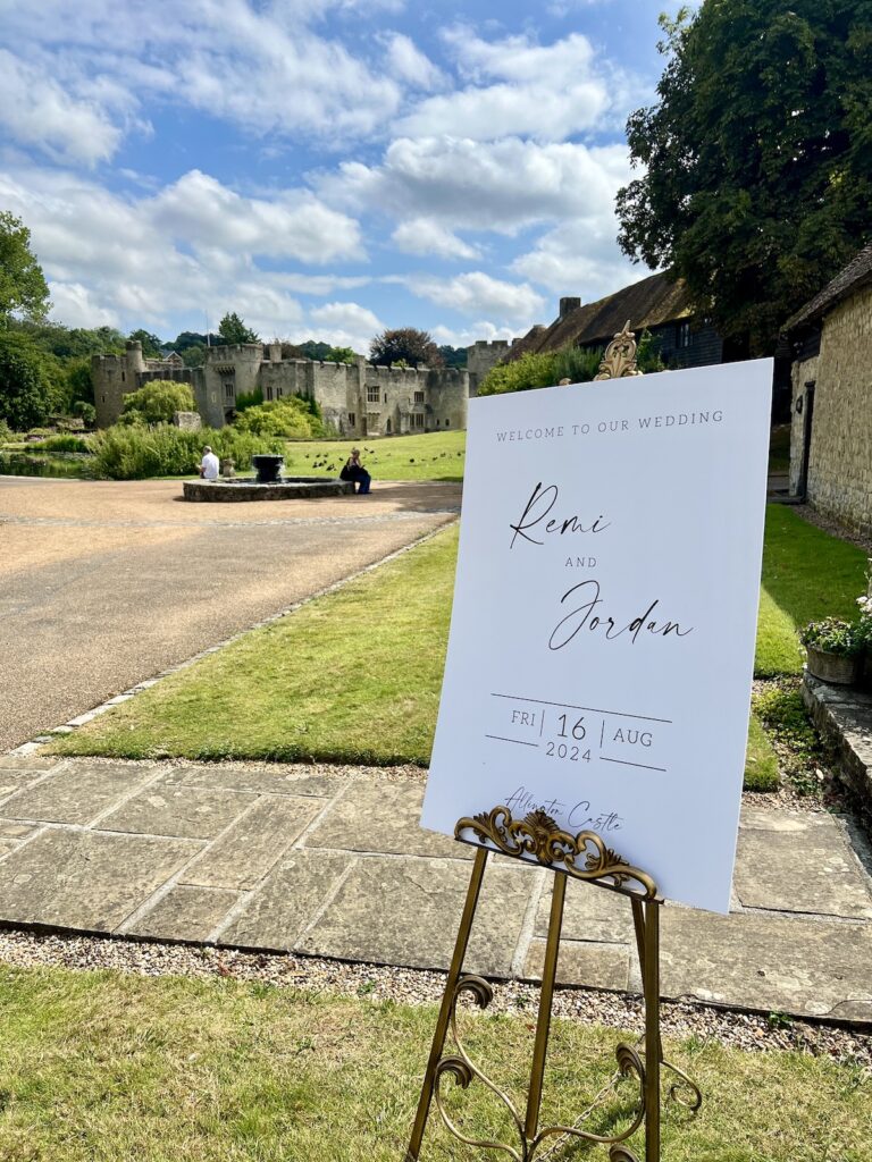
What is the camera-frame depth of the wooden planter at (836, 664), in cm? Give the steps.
Opposite edges: (805, 664), (859, 672)
Real size parallel to the image plane ≈ 32.9 cm
Apparent size = √((859 − 805)² + (672 − 664)²) = 55 px
Focal length ≈ 750 px
Depth = focal length × real size / apparent size = 750 × 32.9 / 55 = 448.6 cm
